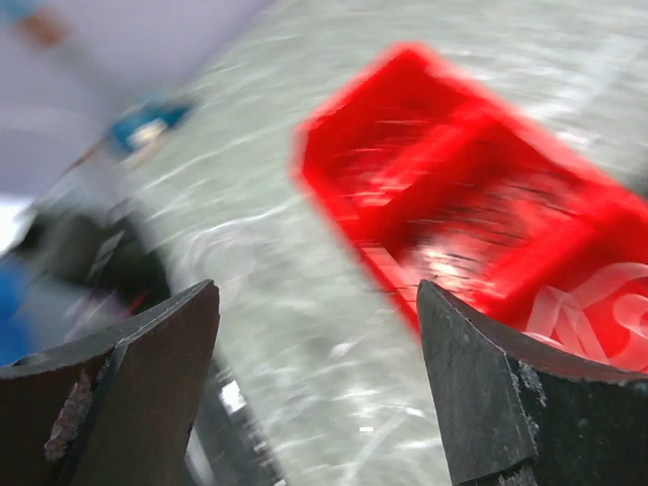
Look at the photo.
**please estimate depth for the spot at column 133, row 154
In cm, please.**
60.0 cm

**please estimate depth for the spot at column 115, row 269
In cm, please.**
45.4 cm

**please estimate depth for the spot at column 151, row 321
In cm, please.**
10.1 cm

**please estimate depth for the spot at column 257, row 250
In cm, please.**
46.7 cm

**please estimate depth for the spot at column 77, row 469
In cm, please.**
7.1 cm

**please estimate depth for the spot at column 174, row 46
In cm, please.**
63.0 cm

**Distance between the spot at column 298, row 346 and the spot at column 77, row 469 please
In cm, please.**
33.9 cm

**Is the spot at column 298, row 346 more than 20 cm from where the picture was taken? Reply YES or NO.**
YES

